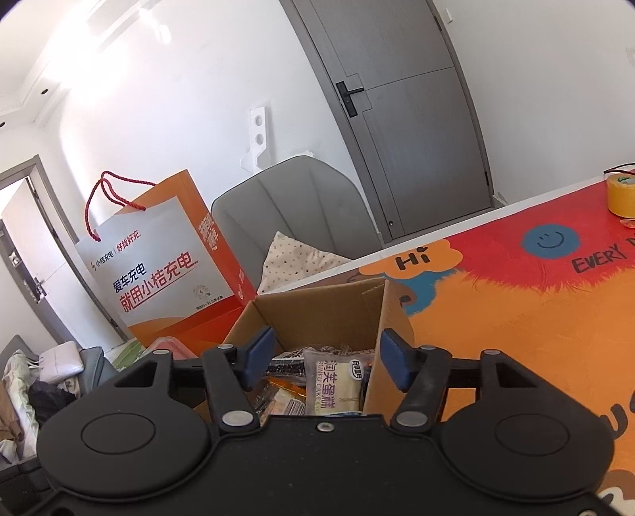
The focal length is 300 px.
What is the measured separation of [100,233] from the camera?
1.064 ft

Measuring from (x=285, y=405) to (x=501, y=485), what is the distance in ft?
0.699

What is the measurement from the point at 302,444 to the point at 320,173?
89.0 centimetres

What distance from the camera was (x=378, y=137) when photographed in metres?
1.662

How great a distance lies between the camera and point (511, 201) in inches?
60.15

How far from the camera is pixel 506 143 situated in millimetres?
1306

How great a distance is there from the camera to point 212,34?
1.344 meters

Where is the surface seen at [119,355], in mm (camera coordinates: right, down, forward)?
(-1949, 881, 2213)

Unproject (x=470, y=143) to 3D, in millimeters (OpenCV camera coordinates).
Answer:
(929, -754, 1626)

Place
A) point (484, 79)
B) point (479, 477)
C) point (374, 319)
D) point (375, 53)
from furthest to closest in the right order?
1. point (375, 53)
2. point (484, 79)
3. point (374, 319)
4. point (479, 477)

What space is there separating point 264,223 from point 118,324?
2.495m

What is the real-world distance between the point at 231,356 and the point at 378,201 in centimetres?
185.5

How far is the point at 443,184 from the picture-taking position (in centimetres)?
178.0

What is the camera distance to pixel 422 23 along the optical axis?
1275 mm

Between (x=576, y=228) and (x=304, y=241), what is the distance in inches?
29.30

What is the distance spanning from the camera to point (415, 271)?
413mm

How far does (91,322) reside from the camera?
2.250 meters

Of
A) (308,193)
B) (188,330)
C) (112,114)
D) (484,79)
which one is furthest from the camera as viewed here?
(112,114)

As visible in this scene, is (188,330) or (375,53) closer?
(188,330)

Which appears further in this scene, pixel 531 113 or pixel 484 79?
pixel 484 79

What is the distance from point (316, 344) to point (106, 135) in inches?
92.96

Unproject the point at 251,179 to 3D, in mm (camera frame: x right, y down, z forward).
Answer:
(-236, -263, 897)
